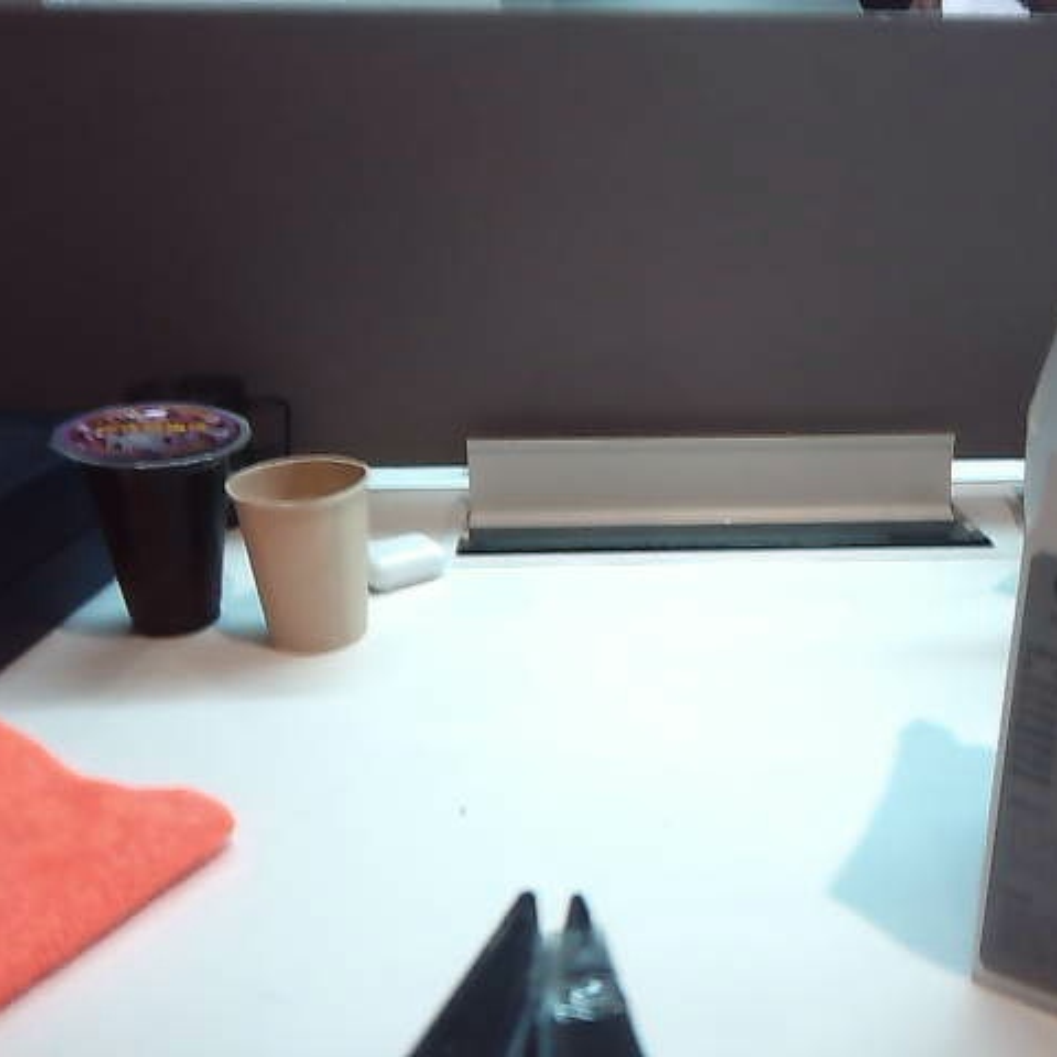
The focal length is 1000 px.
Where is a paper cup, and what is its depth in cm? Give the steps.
Position in the image: (302, 507)
Edges: (297, 456), (297, 650)
Apparent span = 650 − 456 = 194 px
Actual span ≈ 10.9 cm
Distance from the camera = focal length × actual span / apparent span = 1000 × 10.9 / 194 = 56.2 cm
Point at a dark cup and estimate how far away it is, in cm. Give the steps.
Position in the image: (150, 456)
Edges: (150, 404), (150, 635)
Apparent span = 635 − 404 = 231 px
Actual span ≈ 13.0 cm
Distance from the camera = focal length × actual span / apparent span = 1000 × 13.0 / 231 = 56.3 cm
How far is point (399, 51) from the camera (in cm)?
67.3
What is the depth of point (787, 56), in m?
0.685
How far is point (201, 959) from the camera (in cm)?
35.0
